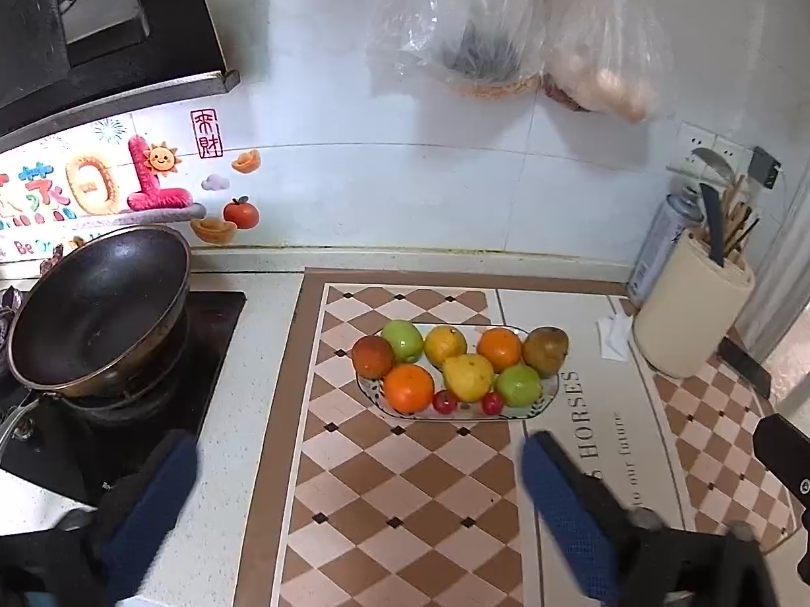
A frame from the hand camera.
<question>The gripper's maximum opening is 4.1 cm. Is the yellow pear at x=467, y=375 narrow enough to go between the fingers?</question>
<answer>no</answer>
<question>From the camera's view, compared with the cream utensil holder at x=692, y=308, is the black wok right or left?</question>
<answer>left</answer>
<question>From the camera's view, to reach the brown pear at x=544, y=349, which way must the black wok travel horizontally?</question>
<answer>right</answer>
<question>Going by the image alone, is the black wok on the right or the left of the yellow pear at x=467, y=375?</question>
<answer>left</answer>
